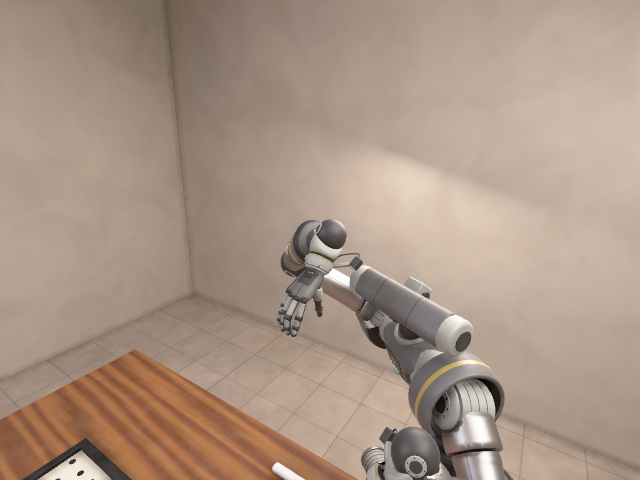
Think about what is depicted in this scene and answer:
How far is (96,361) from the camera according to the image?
2.580 meters

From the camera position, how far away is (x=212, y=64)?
2.728 meters

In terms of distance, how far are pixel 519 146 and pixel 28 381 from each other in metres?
3.339

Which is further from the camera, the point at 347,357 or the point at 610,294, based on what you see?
the point at 347,357

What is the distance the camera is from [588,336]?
1833 mm

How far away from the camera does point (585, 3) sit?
5.001 feet

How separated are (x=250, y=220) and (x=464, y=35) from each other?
76.55 inches

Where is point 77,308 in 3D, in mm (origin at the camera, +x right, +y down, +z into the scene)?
(-1852, 523, 2696)

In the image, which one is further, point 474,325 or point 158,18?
point 158,18

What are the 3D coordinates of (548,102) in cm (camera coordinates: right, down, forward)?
(108.7, -65.4, 167.8)

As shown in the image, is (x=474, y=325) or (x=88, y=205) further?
(x=88, y=205)

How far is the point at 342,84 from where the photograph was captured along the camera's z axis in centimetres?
220.5

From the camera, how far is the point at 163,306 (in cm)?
335.3

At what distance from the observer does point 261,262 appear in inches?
117.51

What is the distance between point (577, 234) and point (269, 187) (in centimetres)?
197.1

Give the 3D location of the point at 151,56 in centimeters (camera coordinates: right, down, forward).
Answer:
(-134.3, -146.2, 281.3)

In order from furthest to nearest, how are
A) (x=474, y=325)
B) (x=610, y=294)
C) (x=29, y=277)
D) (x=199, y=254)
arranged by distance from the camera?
1. (x=199, y=254)
2. (x=29, y=277)
3. (x=474, y=325)
4. (x=610, y=294)

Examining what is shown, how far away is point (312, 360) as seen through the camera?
265.5cm

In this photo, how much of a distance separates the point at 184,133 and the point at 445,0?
88.93 inches

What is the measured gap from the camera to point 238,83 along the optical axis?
2639 mm

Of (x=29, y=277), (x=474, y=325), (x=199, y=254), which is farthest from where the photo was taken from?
(x=199, y=254)

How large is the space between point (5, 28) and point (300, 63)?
173.1 cm

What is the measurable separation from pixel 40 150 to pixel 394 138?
228.8 cm
